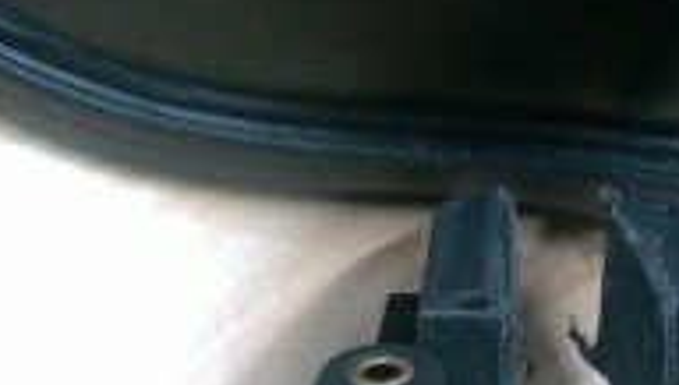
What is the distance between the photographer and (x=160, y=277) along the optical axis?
122 millimetres

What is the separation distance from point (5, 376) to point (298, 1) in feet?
0.216

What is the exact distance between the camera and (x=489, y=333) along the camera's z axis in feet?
0.235

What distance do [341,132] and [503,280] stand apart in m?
0.041

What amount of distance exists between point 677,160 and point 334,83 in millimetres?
47

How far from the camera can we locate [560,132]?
9.8 centimetres

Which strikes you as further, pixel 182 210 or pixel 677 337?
pixel 182 210

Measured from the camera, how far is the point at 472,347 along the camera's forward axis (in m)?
0.072

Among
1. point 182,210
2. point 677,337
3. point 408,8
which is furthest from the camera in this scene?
point 182,210

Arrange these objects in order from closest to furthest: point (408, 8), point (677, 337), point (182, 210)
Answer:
point (677, 337), point (408, 8), point (182, 210)

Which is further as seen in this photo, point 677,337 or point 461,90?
point 461,90

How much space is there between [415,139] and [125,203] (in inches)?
2.00

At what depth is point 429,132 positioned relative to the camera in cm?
10.5

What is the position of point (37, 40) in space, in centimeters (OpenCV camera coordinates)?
(-4.1, -2.1, 11.8)

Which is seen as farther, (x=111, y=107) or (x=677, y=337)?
(x=111, y=107)

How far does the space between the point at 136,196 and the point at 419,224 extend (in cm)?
4.5

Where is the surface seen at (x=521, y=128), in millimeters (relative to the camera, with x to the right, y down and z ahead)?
(24, -9, 101)

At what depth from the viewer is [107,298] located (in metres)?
0.121

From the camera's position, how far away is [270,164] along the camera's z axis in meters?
0.118

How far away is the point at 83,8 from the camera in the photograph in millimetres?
111

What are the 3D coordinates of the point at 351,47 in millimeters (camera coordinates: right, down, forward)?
(2, -18, 100)

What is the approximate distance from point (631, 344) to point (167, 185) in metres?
0.079

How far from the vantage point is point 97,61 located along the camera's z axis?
11.8 cm
